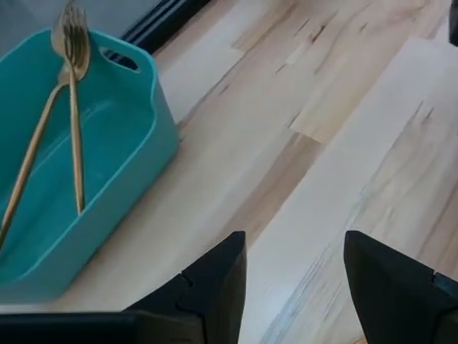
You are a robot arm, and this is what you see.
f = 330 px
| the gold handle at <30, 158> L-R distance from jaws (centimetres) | 20 to the left |
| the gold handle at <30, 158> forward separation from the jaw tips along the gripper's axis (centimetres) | 16 |
